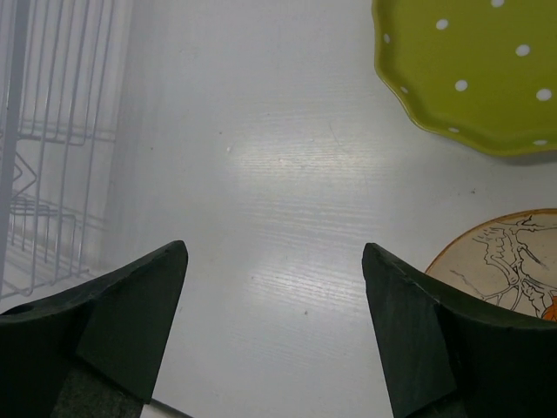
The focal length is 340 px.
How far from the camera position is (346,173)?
27.5 cm

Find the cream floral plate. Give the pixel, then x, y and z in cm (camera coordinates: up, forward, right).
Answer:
(509, 261), at (-3.4, 21.4, 14.1)

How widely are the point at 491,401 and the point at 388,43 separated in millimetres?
245

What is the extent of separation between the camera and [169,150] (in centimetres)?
36.6

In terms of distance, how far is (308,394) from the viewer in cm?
29.1

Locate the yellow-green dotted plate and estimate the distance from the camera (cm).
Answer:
(479, 70), 22.7 cm

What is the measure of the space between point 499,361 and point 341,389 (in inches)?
10.11

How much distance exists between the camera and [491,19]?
22.3cm

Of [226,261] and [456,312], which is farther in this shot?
[226,261]

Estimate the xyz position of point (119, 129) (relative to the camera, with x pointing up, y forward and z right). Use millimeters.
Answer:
(92, 403, -197)

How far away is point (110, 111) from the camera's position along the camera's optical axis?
0.41 metres

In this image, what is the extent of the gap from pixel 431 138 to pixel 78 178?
16.62 inches

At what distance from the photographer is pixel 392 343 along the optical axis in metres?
0.11

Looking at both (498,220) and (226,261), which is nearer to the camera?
(498,220)

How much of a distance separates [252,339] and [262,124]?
19.8 cm

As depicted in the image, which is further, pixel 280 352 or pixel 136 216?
pixel 136 216

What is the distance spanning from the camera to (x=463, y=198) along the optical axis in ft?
0.77

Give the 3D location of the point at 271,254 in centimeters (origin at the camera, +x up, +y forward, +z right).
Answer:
(-4.3, 30.8, -1.3)

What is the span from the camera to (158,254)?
0.12 m

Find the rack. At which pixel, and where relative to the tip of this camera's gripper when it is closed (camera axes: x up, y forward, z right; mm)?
(52,131), offset (124, 318, -316)
